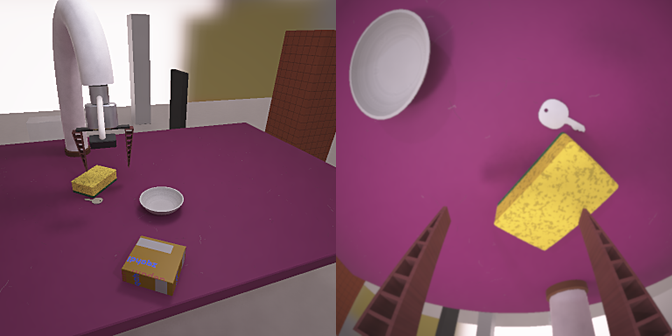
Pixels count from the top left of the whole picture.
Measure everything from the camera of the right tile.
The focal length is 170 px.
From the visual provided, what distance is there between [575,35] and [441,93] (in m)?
0.139

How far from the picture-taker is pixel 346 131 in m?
0.177

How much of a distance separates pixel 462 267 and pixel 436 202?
147mm

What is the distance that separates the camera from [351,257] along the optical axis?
1.176 feet

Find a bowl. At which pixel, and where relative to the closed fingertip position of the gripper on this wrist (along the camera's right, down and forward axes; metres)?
(389, 64), offset (-0.134, -0.150, 0.001)

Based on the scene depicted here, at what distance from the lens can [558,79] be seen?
0.452 ft

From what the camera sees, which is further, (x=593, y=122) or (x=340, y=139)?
(x=340, y=139)

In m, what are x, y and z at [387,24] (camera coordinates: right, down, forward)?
(-0.121, -0.142, 0.103)

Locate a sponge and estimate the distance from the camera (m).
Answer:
(554, 194), 0.147 m

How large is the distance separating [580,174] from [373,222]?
1.115ft

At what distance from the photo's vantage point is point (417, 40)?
123 millimetres

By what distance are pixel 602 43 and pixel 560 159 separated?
122mm

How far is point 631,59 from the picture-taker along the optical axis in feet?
0.383

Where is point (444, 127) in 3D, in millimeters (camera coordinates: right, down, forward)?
(-61, -41, 166)

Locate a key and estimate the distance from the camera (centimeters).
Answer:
(556,115), 14.9 centimeters

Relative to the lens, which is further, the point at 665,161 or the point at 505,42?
the point at 665,161

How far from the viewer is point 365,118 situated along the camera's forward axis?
167mm

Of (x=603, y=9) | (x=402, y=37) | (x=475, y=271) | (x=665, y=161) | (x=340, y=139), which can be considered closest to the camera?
(x=603, y=9)

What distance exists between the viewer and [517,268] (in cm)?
25.5

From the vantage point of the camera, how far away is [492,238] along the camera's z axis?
0.744 feet
